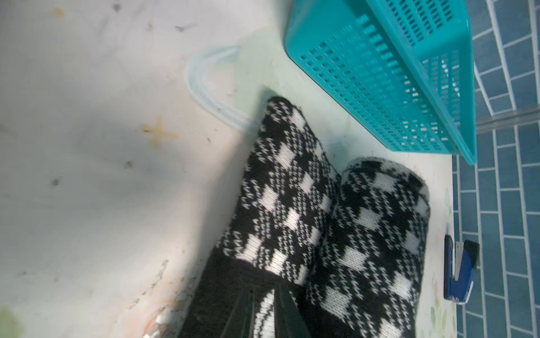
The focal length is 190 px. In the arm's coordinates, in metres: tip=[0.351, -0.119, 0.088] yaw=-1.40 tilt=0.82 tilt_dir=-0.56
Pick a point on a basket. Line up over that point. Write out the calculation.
Basket: at (380, 72)
Spot straight below the gripper: (225, 262)
Offset right in the image ~ 0.139 m
Offset up in the image ~ 0.159 m
Image right, in the arm's axes = (cos(yaw), sin(yaw)) = (cos(-1.40), sin(-1.40)) = (0.170, -0.985)
Image up, in the arm's axes = (-sin(yaw), cos(yaw)) = (0.985, 0.170)
Move = offset right * image right + offset up * image up = 0.139 * (0.170, -0.985) + 0.159 * (0.985, 0.170) = (0.180, -0.110) m
New position = tip + move = (0.351, -0.119) + (0.180, -0.110) = (0.531, -0.229) m
Distance to move = sqrt(0.180**2 + (-0.110)**2) = 0.211 m
Lined up before moving (within 0.02 m)? 0.211 >= 0.02, so no
